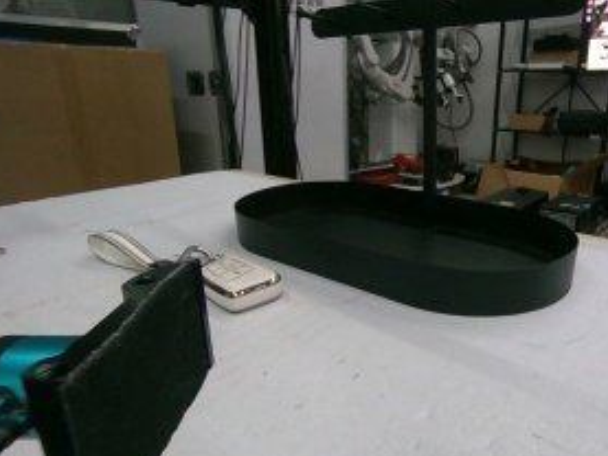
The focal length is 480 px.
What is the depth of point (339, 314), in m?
0.29
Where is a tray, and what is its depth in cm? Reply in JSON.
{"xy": [409, 246], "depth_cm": 40.2}
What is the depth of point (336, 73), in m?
2.77
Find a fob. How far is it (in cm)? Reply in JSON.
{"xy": [235, 283], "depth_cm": 29.4}
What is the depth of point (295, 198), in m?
0.49
